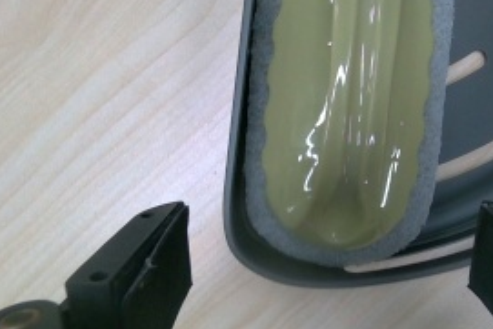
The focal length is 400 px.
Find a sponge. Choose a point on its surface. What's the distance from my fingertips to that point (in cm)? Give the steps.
Where the fingertips would meet: pixel (327, 222), depth ≈ 11.2 cm
Sponge: pixel (352, 39), depth ≈ 13.5 cm
Forward = object depth − fingertip depth = 13.5 − 11.2 = 2.3 cm
Right of the fingertips ≈ 1.1 cm
Down from the fingertips ≈ -6.2 cm
Total distance = √(forward² + right² + down²) = √(2.3² + 1.1² + (-6.2)²) = 6.7 cm
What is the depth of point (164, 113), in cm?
18.4
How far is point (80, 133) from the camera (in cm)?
18.6
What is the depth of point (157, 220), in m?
0.087
